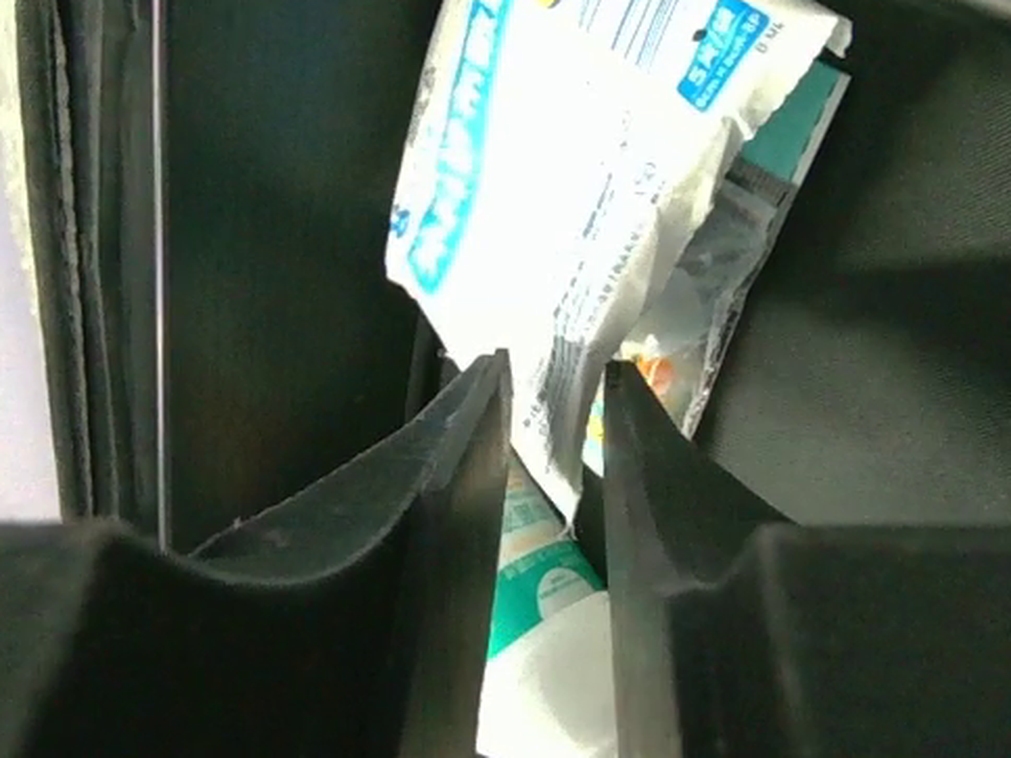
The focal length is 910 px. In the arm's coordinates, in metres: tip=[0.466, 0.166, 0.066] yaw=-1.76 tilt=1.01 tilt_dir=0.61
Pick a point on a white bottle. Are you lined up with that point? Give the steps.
White bottle: pixel (550, 683)
Going straight down, the gripper lands at: (564, 371)
Gap right in the image ≈ -0.018 m
Gap up in the image ≈ -0.076 m
Image right, in the arm's axes = (cos(yaw), sin(yaw)) = (cos(-1.76), sin(-1.76)) = (-0.188, -0.982)
Image up, in the arm's axes = (-sin(yaw), cos(yaw)) = (0.982, -0.188)
Move = gap right · image right + gap up · image up = -0.018 · (-0.188, -0.982) + (-0.076) · (0.982, -0.188) = (-0.071, 0.032) m
New position = tip + move = (0.466, 0.166) + (-0.071, 0.032) = (0.395, 0.198) m
Length of the move = √((-0.071)² + 0.032²) = 0.078 m
Lined up (within 0.02 m)? 0.078 ≥ 0.02, so no
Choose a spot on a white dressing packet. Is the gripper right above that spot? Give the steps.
White dressing packet: pixel (625, 46)
Going straight down, the gripper lands at: (564, 371)
Gap right in the image ≈ 0.007 m
Gap up in the image ≈ 0.052 m
Image right, in the arm's axes = (cos(yaw), sin(yaw)) = (cos(-1.76), sin(-1.76)) = (-0.188, -0.982)
Image up, in the arm's axes = (-sin(yaw), cos(yaw)) = (0.982, -0.188)
Move = gap right · image right + gap up · image up = 0.007 · (-0.188, -0.982) + 0.052 · (0.982, -0.188) = (0.050, -0.017) m
New position = tip + move = (0.466, 0.166) + (0.050, -0.017) = (0.516, 0.149) m
Length of the move = √(0.050² + (-0.017)²) = 0.053 m
Lined up (within 0.02 m)? 0.053 ≥ 0.02, so no
